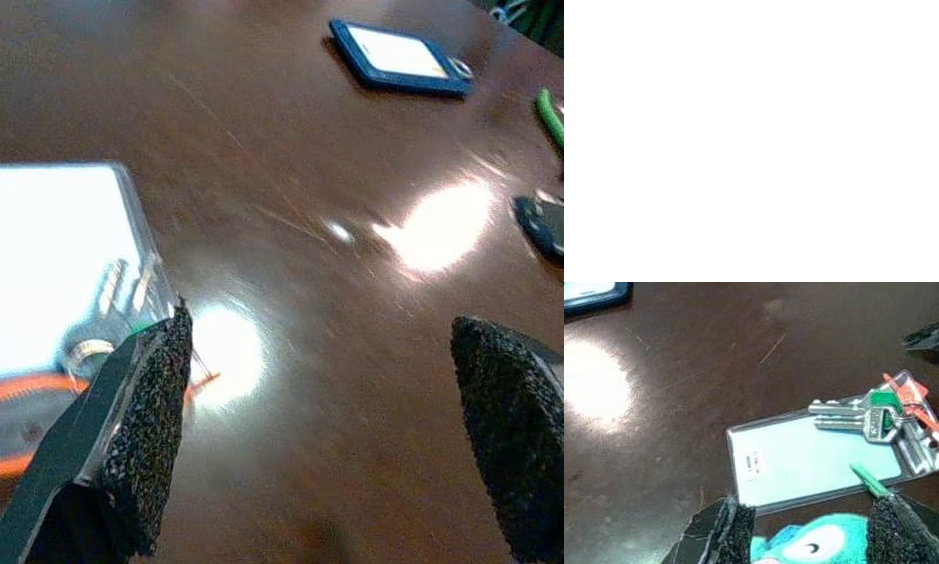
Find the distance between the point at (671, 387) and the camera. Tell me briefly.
About 29.6 cm.
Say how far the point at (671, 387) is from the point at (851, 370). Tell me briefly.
About 11.5 cm, straight-line.
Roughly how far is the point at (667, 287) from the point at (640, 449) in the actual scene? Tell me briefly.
Roughly 19.0 cm in a straight line.
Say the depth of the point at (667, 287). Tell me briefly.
Depth: 39.6 cm.
